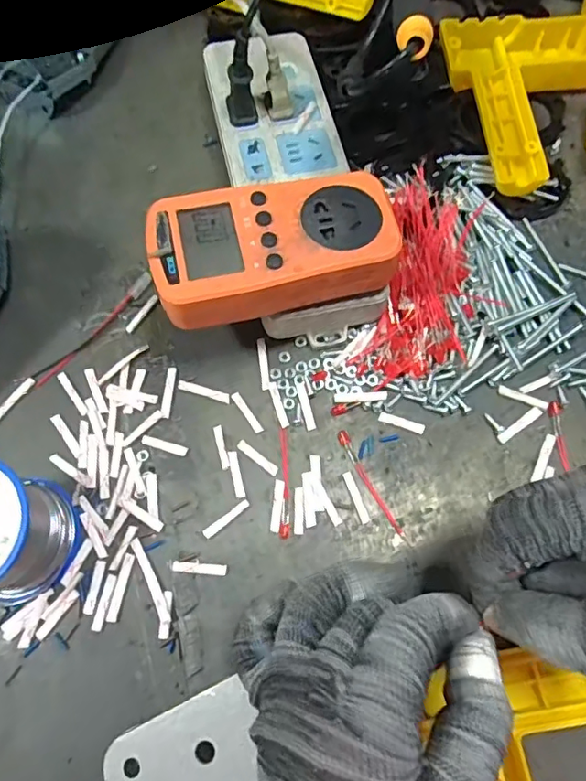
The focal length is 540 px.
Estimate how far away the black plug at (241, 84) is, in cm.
33.3
